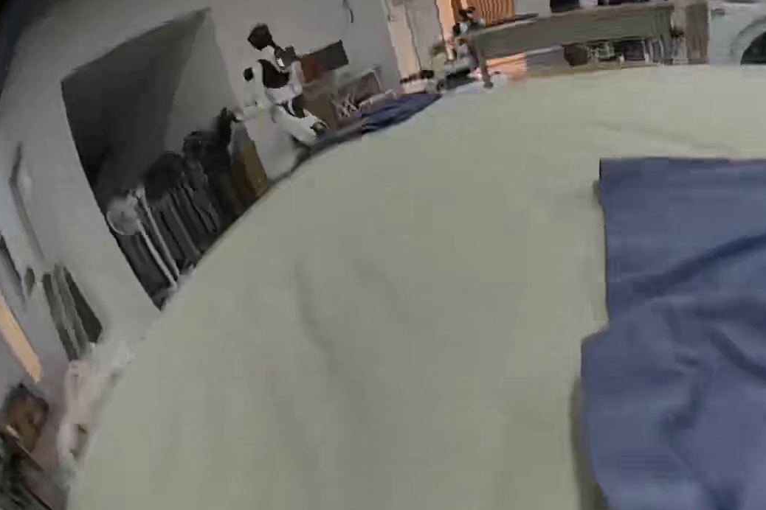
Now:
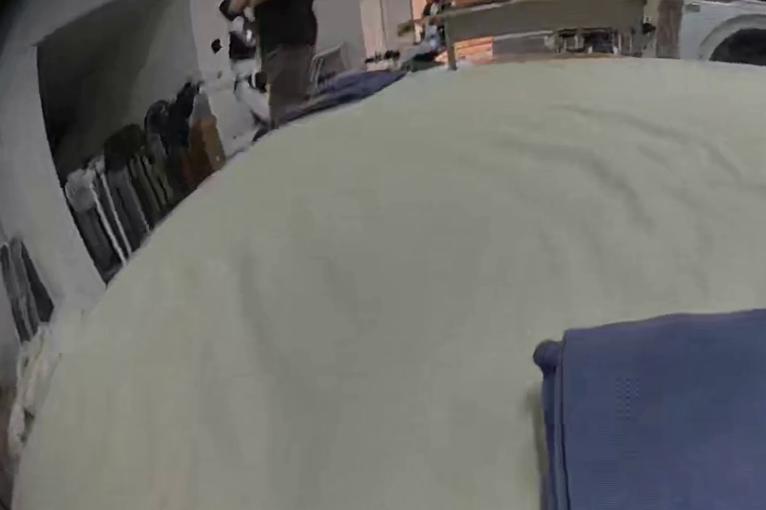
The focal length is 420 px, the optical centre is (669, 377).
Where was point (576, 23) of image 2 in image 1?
[605, 33]
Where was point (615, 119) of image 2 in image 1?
[649, 127]
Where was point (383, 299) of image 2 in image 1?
[434, 308]
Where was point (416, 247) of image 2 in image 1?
[463, 259]
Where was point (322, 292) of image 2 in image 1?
[374, 304]
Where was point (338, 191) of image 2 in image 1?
[384, 209]
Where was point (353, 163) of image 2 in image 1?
[397, 182]
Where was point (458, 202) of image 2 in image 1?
[502, 214]
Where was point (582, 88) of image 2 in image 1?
[615, 99]
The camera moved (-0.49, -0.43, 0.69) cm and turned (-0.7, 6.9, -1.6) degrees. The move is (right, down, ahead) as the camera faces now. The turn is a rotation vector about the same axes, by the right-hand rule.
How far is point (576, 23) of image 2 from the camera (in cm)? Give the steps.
Same point in image 1: (605, 33)
Lens distortion: too large to triangulate
Depth by eye ≈ 112.7 cm
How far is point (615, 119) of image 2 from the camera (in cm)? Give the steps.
Same point in image 1: (649, 127)
Lens distortion: too large to triangulate
Depth by eye ≈ 37.0 cm
